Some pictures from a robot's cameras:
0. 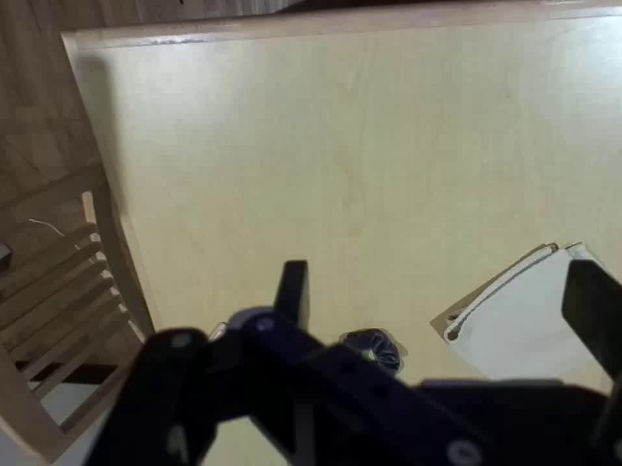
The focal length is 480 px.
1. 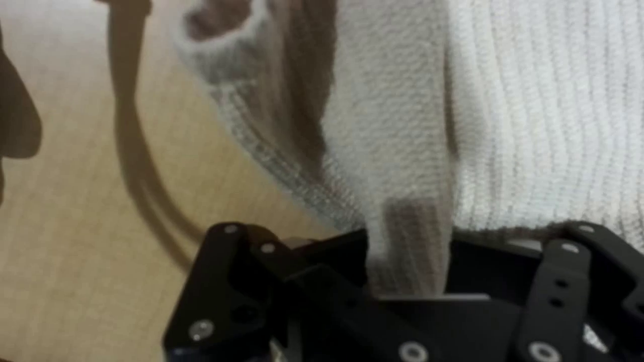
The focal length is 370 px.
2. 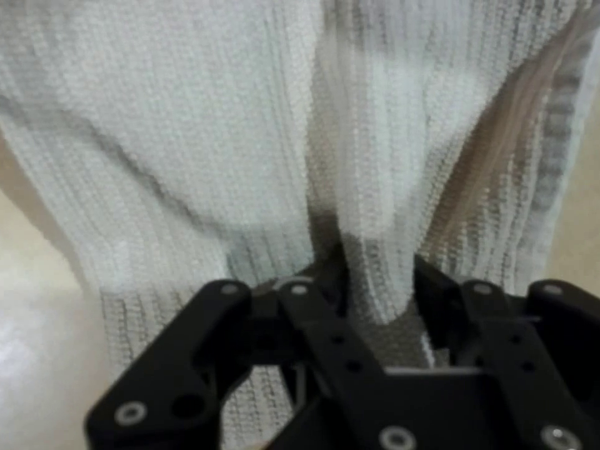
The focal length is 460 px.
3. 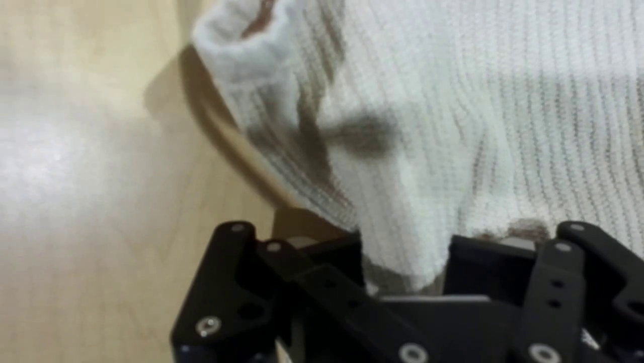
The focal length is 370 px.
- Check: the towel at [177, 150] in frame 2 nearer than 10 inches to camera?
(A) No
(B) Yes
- (B) Yes
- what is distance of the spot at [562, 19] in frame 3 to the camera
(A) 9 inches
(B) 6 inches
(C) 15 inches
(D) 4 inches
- (B) 6 inches
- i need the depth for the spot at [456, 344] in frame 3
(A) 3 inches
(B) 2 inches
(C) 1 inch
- (A) 3 inches
